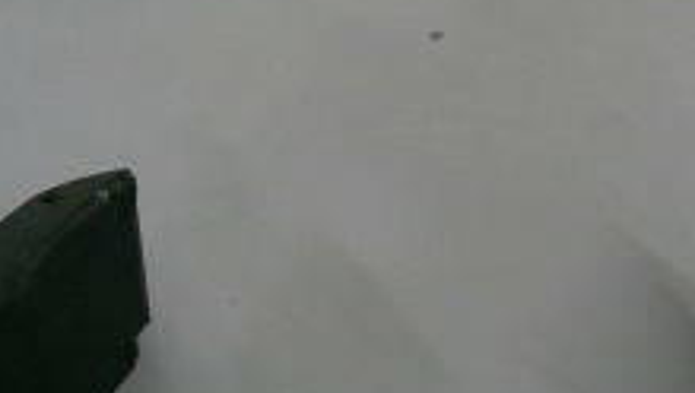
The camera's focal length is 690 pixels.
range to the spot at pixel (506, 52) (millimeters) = 136
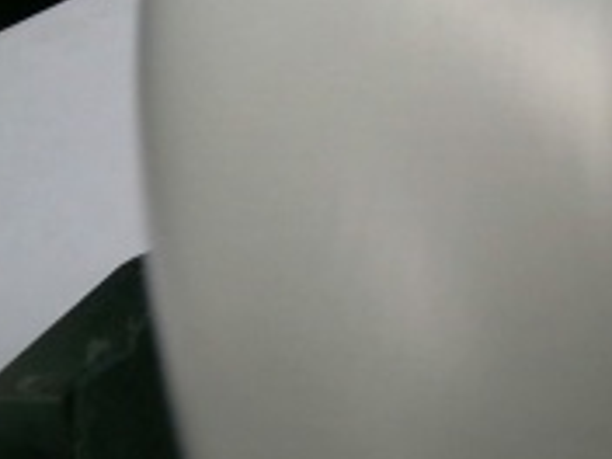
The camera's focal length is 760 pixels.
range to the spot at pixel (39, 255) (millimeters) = 301
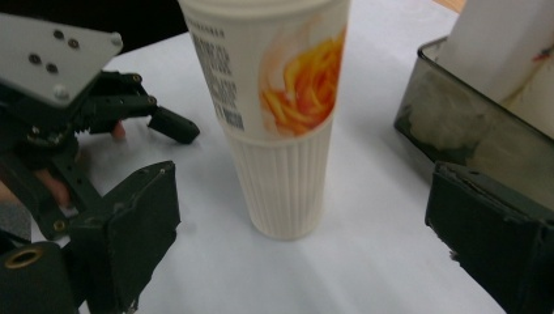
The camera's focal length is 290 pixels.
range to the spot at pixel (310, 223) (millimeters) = 194
